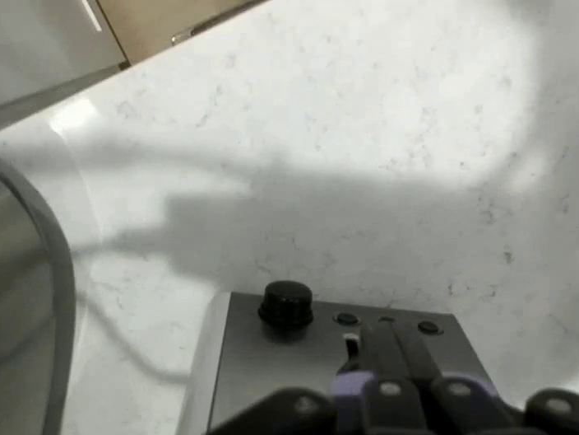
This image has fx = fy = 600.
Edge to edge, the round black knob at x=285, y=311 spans 2.6 centimetres.
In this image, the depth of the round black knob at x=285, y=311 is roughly 31.2 centimetres.
